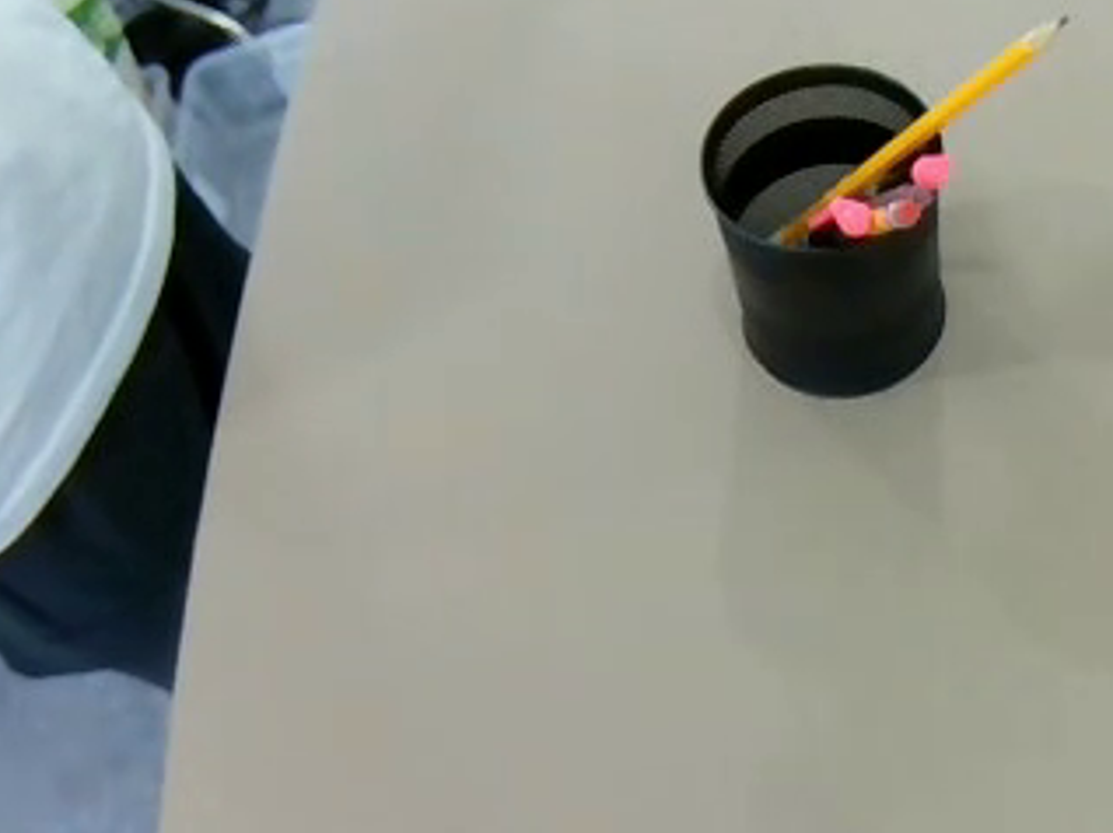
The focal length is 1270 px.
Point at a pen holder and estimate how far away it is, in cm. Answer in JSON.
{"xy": [838, 313], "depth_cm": 43.7}
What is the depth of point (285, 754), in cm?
47.8
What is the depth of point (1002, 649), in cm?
44.8
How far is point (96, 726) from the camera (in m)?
1.587
